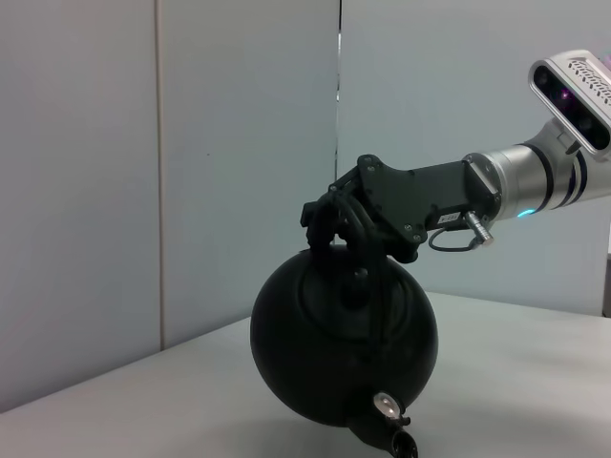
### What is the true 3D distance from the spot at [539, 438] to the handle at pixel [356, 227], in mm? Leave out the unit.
230

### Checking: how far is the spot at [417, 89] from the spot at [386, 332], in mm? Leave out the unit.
604

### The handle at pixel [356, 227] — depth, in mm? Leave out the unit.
353

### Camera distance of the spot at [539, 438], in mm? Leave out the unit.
438

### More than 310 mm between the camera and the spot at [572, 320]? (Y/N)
Y.

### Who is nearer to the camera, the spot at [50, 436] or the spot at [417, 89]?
spot at [50, 436]

